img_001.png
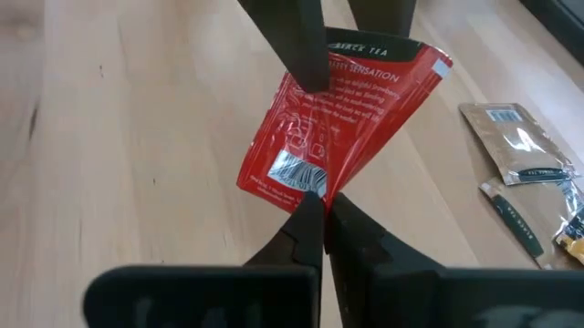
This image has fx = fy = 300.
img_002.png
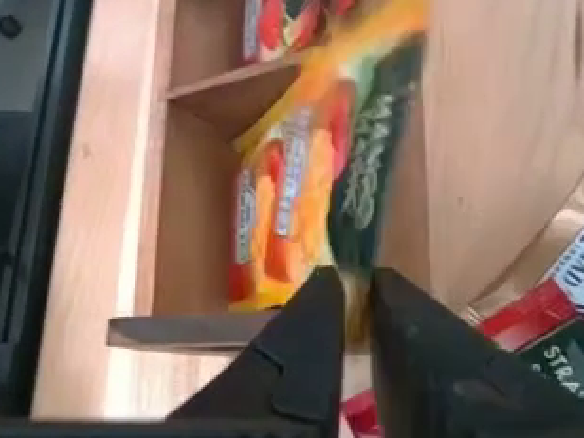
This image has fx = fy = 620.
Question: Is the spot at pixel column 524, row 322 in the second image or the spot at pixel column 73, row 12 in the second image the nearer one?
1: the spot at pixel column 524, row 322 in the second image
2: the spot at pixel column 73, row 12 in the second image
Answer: 1

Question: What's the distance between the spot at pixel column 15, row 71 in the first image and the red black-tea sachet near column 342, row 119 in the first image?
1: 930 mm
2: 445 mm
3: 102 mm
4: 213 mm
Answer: 4

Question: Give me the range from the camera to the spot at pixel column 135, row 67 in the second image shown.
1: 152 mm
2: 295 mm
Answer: 2

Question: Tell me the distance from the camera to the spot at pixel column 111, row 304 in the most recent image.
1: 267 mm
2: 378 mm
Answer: 1

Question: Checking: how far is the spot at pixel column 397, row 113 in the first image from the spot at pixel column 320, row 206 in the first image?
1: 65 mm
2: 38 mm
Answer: 2

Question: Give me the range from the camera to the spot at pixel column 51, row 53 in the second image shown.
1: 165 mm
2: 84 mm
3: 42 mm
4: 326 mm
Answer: 4

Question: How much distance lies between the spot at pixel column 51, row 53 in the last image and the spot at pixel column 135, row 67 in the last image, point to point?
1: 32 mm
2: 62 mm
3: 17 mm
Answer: 2

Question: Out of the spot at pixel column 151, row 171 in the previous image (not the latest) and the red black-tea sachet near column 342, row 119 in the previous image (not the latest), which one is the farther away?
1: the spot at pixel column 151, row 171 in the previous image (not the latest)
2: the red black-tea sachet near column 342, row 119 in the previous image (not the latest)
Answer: 1

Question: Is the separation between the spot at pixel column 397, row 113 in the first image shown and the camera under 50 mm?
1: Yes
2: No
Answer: 2

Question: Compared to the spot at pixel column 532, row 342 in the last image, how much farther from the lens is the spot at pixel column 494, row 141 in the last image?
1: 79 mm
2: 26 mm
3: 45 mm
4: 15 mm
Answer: 2

